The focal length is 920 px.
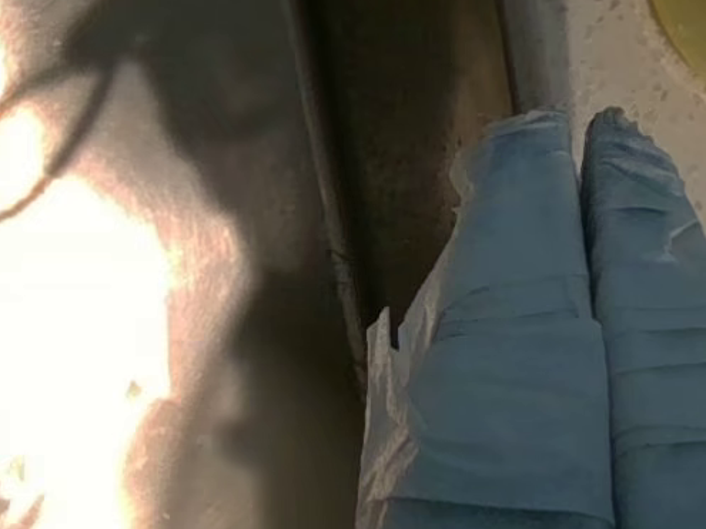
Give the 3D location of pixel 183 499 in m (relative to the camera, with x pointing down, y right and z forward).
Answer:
(0.115, -0.081, 0.477)

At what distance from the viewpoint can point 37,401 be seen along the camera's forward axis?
1.491 feet

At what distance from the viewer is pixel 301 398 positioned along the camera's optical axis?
1.566ft

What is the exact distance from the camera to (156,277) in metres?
0.45

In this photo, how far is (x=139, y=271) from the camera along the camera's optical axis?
452 millimetres

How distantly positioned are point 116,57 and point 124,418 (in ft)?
0.56

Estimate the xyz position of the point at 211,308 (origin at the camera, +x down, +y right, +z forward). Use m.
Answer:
(0.021, -0.066, 0.460)

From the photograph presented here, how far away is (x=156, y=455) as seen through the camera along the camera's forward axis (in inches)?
18.50

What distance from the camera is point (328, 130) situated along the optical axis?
45.1cm

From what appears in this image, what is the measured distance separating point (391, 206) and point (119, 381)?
160 mm

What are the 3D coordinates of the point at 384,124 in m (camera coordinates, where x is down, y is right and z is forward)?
(-0.058, 0.014, 0.380)

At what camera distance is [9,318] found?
445 mm

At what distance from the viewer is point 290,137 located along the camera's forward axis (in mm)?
453

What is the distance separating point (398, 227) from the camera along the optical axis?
40.3 centimetres
